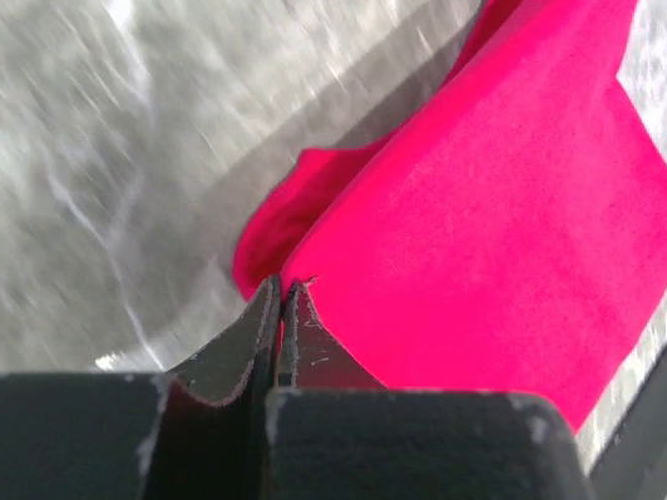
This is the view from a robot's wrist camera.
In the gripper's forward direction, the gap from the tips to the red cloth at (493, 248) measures 7 cm.
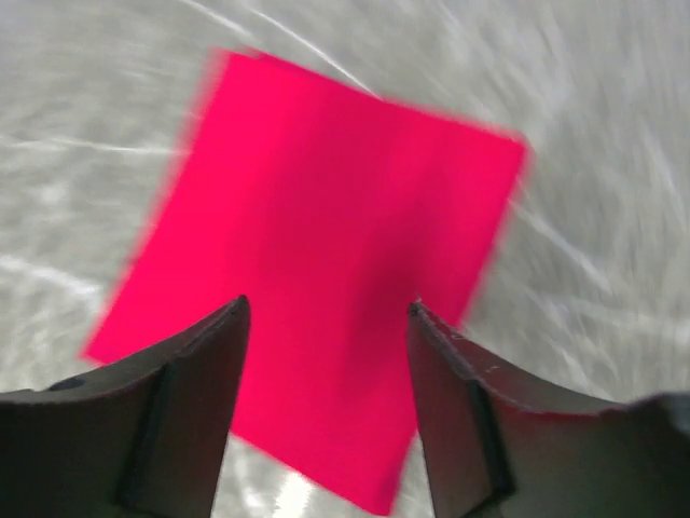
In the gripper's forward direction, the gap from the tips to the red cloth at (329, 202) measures 12 cm.
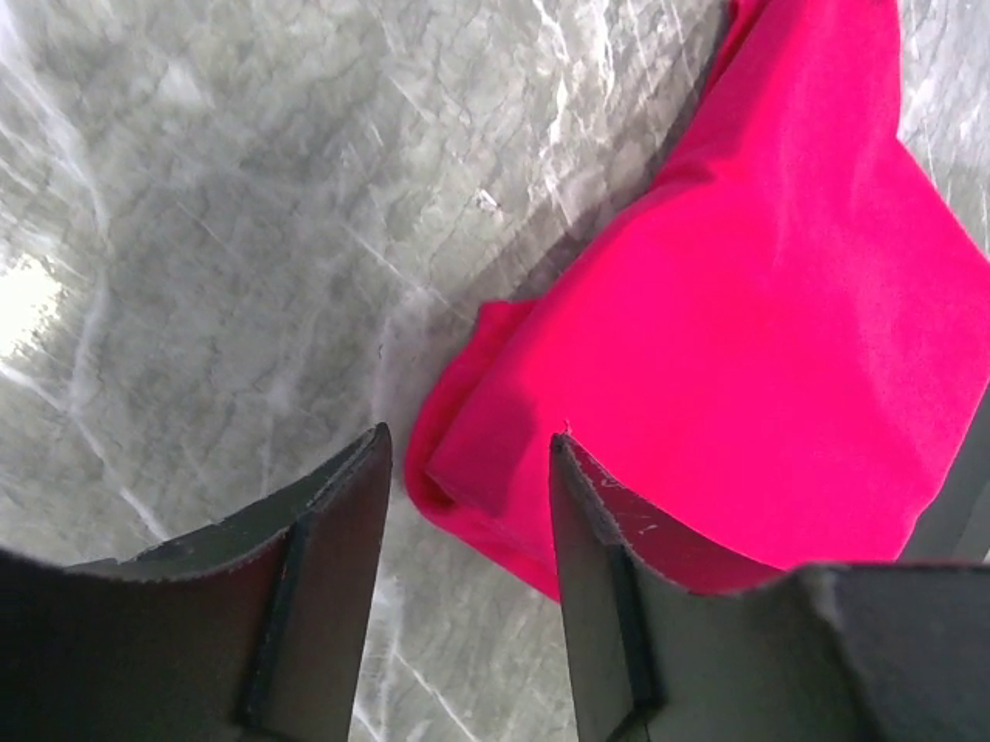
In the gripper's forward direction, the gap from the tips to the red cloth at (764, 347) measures 6 cm.
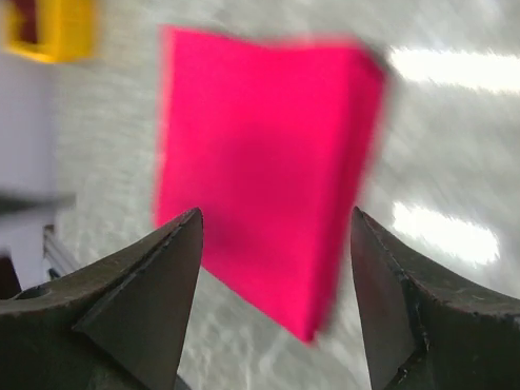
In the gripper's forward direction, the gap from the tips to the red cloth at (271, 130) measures 15 cm.
